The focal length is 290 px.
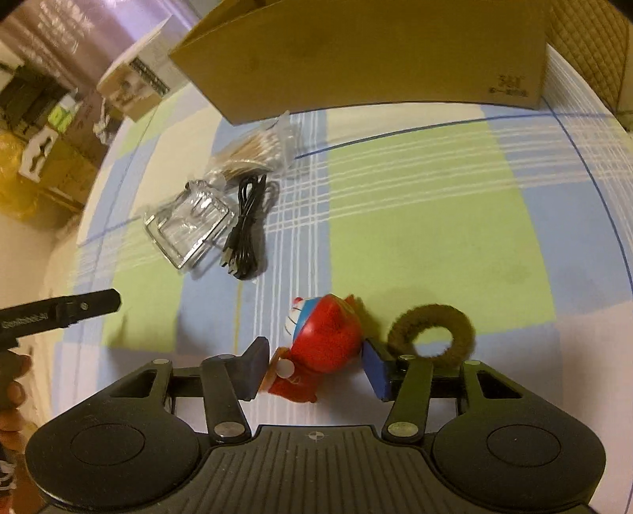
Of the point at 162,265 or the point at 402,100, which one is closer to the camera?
the point at 402,100

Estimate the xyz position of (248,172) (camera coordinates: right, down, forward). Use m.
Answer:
(-0.062, -0.092, 0.254)

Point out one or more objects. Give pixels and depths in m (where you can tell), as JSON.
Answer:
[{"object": "checked tablecloth", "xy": [395, 221], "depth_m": 0.204}, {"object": "brown fuzzy hair ring", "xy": [431, 332]}]

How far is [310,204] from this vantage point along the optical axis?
0.237 m

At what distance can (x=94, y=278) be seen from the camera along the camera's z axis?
1.137 ft

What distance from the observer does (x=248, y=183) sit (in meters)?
0.254

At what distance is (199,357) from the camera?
0.226 metres

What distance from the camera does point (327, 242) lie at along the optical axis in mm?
219

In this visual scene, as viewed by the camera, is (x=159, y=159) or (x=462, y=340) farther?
(x=159, y=159)

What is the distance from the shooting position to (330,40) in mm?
184

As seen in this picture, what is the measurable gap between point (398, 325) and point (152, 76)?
0.590m

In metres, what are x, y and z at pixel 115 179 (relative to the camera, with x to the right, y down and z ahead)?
(-0.360, -0.168, 0.421)

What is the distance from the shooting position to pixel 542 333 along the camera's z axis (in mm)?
139

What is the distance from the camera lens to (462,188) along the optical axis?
19.1 cm

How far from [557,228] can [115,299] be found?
33.2cm

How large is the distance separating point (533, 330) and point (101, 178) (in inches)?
27.03

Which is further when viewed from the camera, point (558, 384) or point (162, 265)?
point (162, 265)

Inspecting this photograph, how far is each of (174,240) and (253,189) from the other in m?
0.090
